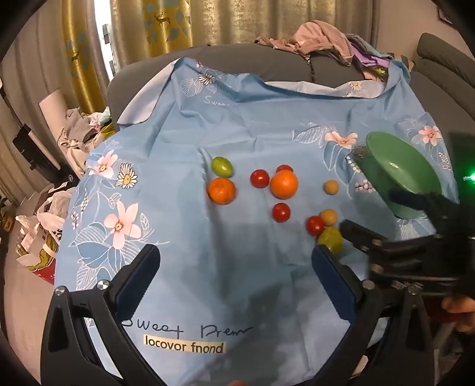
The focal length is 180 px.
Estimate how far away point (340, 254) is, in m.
0.211
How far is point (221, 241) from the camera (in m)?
0.231
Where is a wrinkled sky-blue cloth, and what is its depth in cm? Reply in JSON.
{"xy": [236, 280], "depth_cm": 19.9}
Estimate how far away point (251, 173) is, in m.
0.304
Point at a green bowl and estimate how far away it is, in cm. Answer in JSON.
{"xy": [389, 164], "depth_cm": 32.1}
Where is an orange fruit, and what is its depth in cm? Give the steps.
Pixel: (284, 183)
Edge pixels: (270, 184), (298, 184)
Span in pixels = 298 − 270 = 28 px
True span ≈ 4.4 cm
Depth = focal length × true span / span in pixels = 180 × 4.4 / 28 = 28.3 cm
